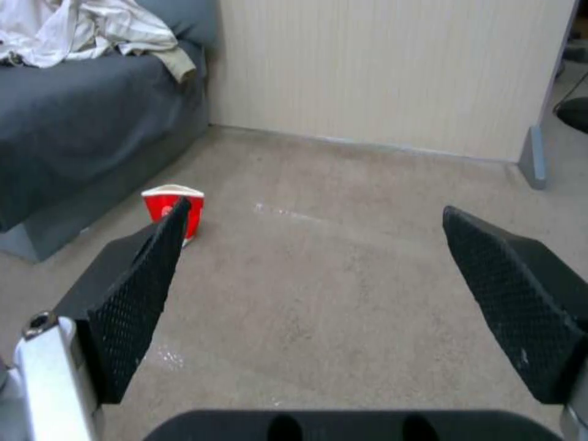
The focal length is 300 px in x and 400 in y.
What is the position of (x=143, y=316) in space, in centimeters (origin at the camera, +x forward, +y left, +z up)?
(8.6, 4.4, -2.1)

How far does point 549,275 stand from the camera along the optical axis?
8.0 centimetres

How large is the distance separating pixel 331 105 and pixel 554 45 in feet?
2.196

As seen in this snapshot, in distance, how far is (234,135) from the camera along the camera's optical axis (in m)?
1.212

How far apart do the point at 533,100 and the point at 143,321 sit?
1.190 m

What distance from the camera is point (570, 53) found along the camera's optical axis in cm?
209.6

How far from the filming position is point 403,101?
1.035 meters

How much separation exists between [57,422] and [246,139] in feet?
3.835

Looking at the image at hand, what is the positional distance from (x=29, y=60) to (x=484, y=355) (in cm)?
117.4

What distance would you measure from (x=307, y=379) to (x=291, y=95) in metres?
0.849

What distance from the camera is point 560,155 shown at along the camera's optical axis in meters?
1.058

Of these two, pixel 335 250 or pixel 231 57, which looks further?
pixel 231 57

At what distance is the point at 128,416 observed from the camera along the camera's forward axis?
1.502 feet

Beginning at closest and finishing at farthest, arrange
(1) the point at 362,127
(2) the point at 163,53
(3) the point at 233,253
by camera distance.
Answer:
(3) the point at 233,253 < (2) the point at 163,53 < (1) the point at 362,127

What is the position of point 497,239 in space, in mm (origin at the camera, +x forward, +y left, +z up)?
(91, -61, -4)

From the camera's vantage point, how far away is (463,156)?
1.048 metres

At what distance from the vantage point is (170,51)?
933 mm

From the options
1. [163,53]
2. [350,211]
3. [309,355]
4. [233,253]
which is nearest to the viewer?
[309,355]

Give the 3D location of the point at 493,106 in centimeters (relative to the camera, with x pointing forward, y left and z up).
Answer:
(96.3, -64.0, 28.1)

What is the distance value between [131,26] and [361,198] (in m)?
0.783

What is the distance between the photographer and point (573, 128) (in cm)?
122.4

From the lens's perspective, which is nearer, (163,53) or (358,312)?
(358,312)

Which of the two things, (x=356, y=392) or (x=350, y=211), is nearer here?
(x=356, y=392)
